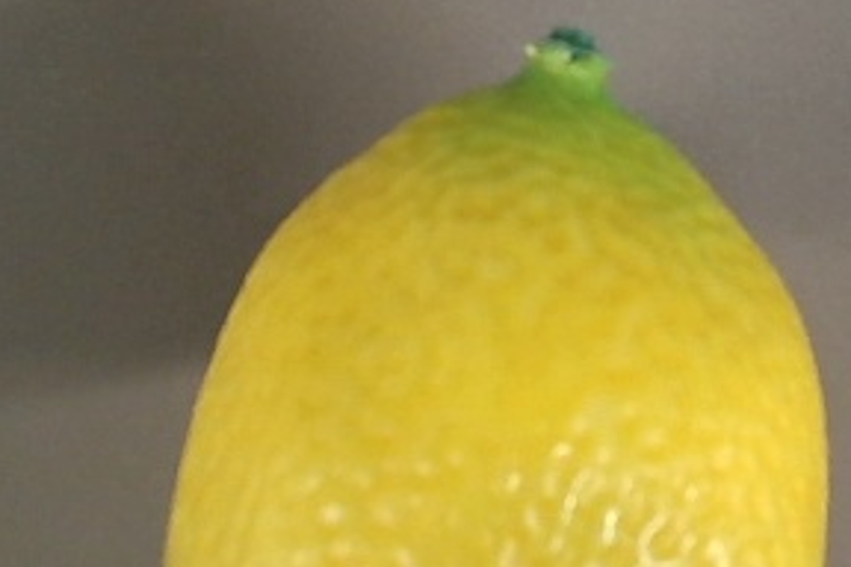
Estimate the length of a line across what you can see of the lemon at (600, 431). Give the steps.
Real size ≈ 5.8 cm
Edge pixels: (190, 431), (822, 431)
Size in pixels = 822 - 190 = 632 px
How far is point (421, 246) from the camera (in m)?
0.10
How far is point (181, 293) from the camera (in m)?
0.23
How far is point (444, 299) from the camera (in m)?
0.09
